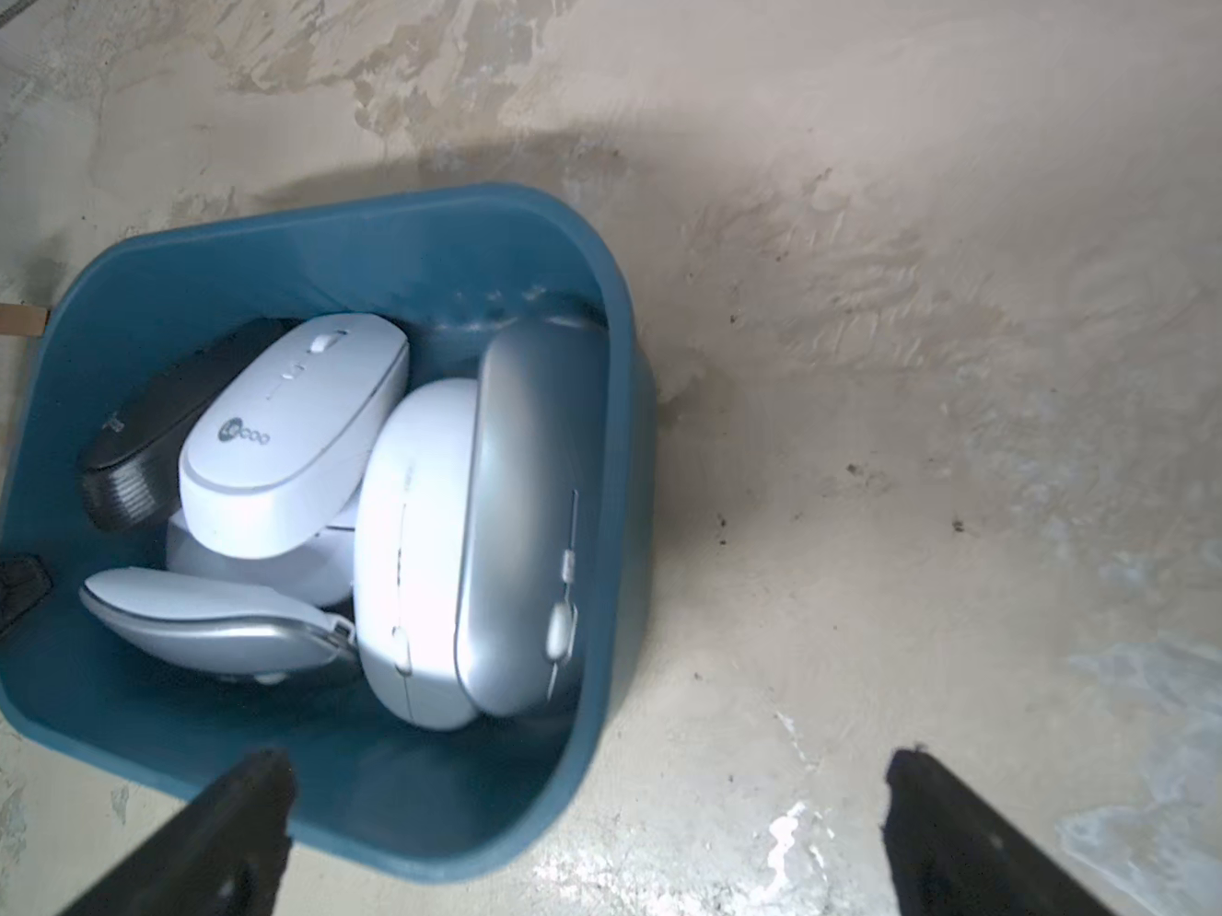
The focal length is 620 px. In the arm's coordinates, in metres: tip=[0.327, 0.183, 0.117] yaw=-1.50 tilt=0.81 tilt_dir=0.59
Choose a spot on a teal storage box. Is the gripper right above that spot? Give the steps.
Teal storage box: pixel (386, 261)
Where the gripper would land: (750, 694)
Offset right in the image ≈ -0.103 m
Offset up in the image ≈ 0.129 m
Image right, in the arm's axes = (cos(yaw), sin(yaw)) = (cos(-1.50), sin(-1.50)) = (0.071, -0.997)
Image up, in the arm's axes = (-sin(yaw), cos(yaw)) = (0.997, 0.071)
Move = offset right × image right + offset up × image up = -0.103 × (0.071, -0.997) + 0.129 × (0.997, 0.071) = (0.121, 0.112) m
New position = tip + move = (0.327, 0.183) + (0.121, 0.112) = (0.448, 0.295) m
Distance to move = √(0.121² + 0.112²) = 0.165 m
Lined up (within 0.02 m)? 0.165 ≥ 0.02, so no
